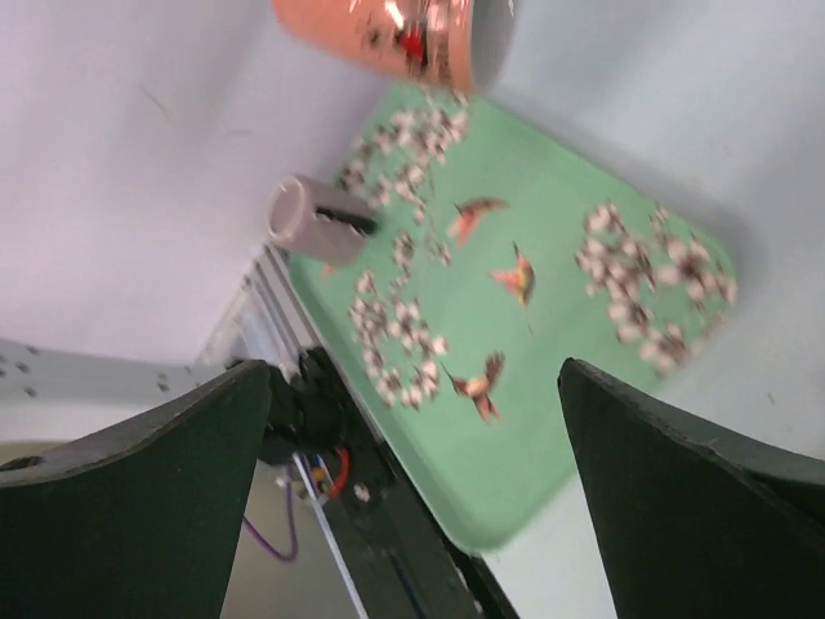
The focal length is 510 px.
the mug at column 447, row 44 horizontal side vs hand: right
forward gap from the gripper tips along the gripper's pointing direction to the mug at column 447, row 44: 10 centimetres
